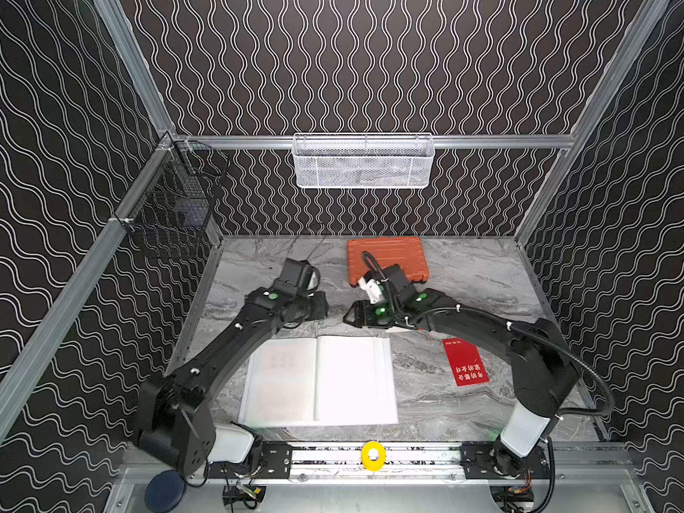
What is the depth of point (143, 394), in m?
0.425
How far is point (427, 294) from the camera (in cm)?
66.7
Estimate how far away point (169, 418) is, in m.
0.454
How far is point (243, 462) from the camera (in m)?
0.639
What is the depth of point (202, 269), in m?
1.192
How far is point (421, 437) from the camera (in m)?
0.800
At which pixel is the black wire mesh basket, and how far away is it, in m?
(181, 194), 1.051 m
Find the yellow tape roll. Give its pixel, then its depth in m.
(373, 465), 0.747 m
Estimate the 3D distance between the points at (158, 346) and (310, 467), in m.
0.541
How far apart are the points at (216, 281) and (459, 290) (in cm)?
83.3
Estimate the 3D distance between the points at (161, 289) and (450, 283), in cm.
90.6
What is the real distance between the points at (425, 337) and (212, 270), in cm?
77.9
